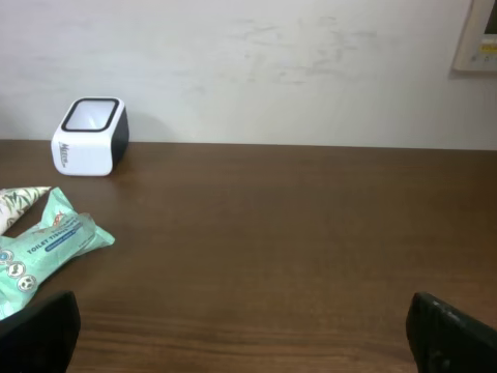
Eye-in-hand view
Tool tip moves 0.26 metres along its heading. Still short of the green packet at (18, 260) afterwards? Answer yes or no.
no
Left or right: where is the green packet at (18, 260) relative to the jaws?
left
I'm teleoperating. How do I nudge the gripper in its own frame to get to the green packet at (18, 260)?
0.196 metres left, 0.110 metres down, 0.165 metres forward
